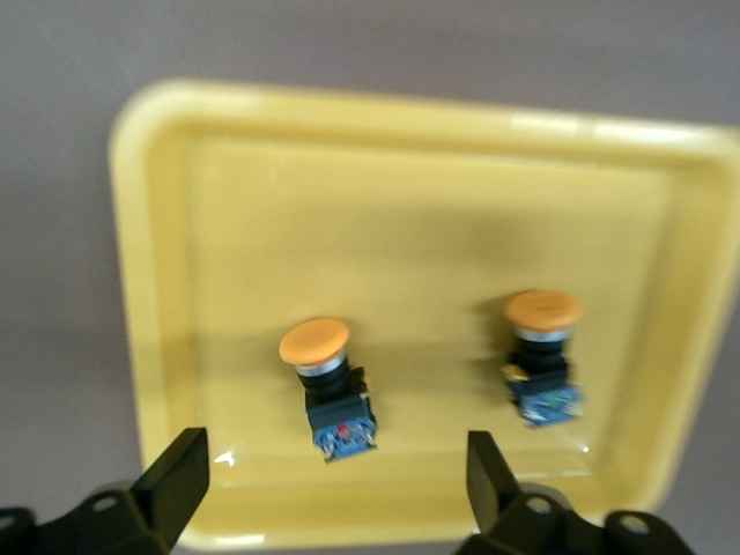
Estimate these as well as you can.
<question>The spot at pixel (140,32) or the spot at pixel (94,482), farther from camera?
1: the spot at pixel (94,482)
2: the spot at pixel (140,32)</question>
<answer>1</answer>
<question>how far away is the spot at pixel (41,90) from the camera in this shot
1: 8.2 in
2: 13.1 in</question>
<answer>1</answer>
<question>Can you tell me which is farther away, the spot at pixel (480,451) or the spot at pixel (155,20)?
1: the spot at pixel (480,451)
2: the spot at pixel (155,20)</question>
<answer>2</answer>
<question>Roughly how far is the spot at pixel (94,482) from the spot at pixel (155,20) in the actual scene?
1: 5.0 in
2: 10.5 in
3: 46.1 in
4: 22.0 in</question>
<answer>2</answer>
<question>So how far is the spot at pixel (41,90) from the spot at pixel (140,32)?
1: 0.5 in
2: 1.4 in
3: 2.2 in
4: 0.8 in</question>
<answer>3</answer>
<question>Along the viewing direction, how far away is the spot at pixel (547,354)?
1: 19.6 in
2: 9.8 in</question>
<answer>2</answer>
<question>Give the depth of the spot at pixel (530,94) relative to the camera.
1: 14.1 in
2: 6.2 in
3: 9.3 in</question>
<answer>3</answer>
